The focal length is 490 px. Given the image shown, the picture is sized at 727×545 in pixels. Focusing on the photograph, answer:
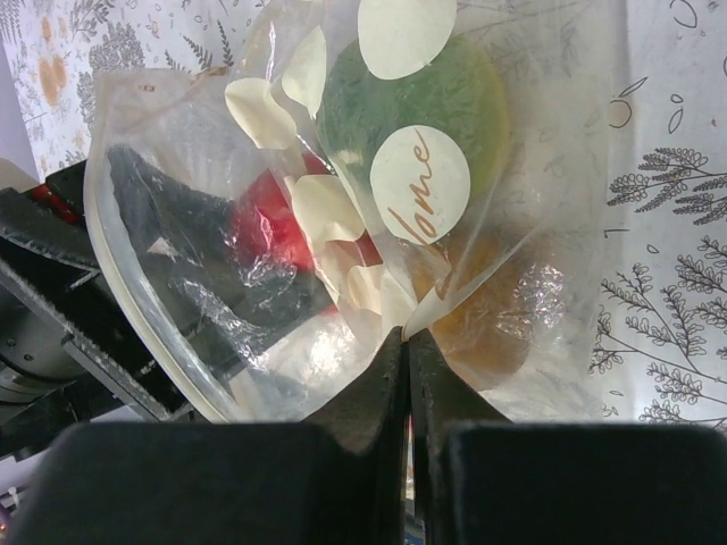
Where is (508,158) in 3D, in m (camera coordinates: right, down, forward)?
(0.056, -0.044, 0.184)

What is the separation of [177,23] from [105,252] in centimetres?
22.8

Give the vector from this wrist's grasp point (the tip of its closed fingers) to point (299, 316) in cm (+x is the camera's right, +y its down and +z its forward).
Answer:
(-3.7, -0.4, 3.0)

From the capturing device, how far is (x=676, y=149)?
150 mm

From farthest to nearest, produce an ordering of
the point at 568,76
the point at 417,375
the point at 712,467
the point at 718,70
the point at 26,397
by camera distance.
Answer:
the point at 26,397
the point at 568,76
the point at 718,70
the point at 417,375
the point at 712,467

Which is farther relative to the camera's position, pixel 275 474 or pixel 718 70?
pixel 718 70

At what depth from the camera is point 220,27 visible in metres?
0.306

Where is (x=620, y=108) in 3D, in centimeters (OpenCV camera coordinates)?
(8.8, -5.6, 16.0)

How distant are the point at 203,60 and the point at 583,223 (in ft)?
0.872

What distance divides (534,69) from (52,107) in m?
0.545

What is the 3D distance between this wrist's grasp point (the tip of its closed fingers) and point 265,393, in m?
0.064

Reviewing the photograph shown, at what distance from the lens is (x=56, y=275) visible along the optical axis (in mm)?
185

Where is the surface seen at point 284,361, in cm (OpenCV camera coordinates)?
(-2.8, 3.2, 17.9)

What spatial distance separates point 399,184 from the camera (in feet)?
0.496

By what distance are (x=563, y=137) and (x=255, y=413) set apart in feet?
0.497

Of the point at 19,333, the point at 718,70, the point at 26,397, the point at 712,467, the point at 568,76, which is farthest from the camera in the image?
the point at 26,397

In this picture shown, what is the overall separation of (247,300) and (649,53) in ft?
0.528

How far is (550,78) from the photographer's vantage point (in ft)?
0.569

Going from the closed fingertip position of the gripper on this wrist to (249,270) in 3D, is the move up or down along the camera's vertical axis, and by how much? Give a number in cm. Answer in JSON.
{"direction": "up", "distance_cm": 2.1}

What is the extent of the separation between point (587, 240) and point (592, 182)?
22 millimetres

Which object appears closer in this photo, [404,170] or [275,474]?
[275,474]

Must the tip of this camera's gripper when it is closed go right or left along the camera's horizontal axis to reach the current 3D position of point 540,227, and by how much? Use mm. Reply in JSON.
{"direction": "right", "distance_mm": 55}

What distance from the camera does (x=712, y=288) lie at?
15.2 cm

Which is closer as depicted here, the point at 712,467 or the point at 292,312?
the point at 712,467

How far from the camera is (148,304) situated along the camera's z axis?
0.183 meters

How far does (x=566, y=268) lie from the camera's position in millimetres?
186

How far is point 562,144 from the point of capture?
17.6 cm
